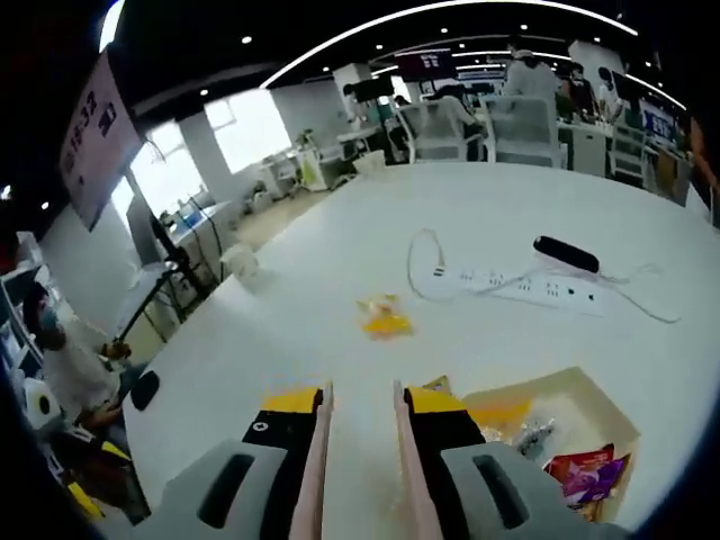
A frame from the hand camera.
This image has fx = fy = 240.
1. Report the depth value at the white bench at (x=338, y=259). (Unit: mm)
449 mm
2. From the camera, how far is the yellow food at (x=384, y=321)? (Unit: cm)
28.1 cm
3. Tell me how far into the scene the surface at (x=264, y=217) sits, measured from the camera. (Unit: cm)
365.2 cm
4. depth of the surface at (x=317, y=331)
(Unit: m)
0.322 m
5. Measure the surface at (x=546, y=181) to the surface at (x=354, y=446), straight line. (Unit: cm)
72.1 cm
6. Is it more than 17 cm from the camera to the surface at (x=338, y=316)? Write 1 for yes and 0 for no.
1
